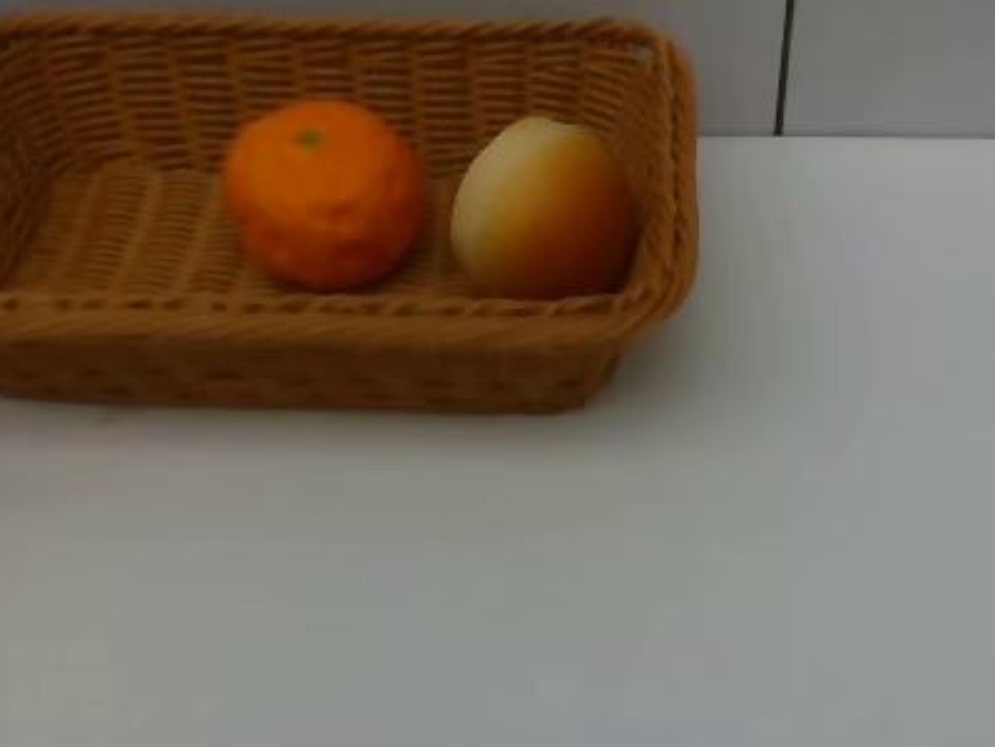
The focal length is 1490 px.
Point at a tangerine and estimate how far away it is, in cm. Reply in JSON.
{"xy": [322, 175], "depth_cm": 55.7}
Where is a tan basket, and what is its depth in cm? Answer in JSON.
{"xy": [41, 230], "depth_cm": 62.6}
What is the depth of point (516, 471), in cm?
53.9
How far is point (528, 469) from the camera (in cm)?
54.0
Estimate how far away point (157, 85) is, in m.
0.638
